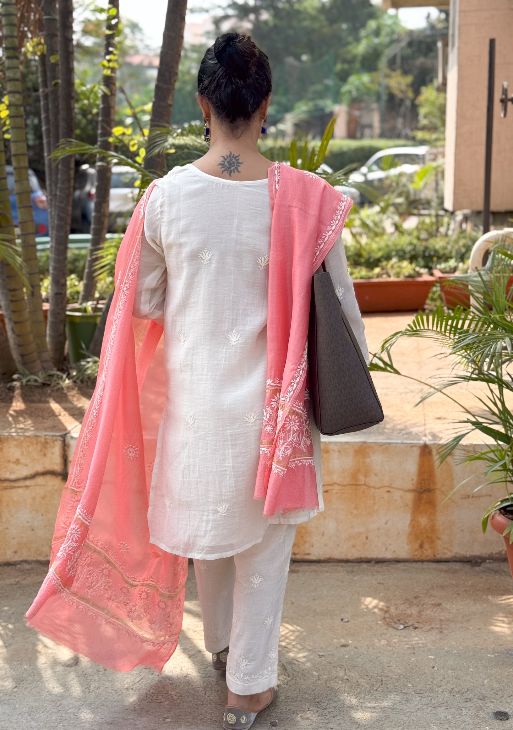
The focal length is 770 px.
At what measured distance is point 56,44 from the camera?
4.35m

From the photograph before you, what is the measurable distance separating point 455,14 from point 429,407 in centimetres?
548

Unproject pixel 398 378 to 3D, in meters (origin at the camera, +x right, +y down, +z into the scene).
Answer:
(0.77, 0.07, 4.17)

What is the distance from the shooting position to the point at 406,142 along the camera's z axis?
31984mm

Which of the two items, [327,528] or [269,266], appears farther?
[327,528]

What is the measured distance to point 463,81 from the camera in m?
7.16

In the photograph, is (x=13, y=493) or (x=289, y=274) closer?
(x=289, y=274)

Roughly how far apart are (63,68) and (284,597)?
293cm

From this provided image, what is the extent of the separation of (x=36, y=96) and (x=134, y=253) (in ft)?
45.4

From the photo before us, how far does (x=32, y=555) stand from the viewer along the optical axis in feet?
10.9

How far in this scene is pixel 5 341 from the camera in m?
4.09

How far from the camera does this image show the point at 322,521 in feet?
10.6

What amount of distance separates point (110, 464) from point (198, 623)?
3.02ft

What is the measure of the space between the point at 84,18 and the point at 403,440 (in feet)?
15.5

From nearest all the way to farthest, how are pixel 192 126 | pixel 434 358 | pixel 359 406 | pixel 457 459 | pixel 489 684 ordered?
1. pixel 359 406
2. pixel 489 684
3. pixel 457 459
4. pixel 192 126
5. pixel 434 358

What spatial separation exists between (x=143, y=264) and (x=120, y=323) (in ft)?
0.56

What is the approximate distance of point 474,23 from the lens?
7.08 m

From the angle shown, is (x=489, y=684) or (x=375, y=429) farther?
(x=375, y=429)

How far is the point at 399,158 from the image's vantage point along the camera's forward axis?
65.3 feet

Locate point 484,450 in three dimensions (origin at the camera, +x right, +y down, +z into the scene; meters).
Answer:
(0.91, 0.34, 3.09)

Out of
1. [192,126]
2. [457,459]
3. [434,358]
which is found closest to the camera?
[457,459]

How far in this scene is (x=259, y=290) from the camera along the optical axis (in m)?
2.00

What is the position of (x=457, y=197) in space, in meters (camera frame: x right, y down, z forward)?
(1.92, -1.60, 7.38)
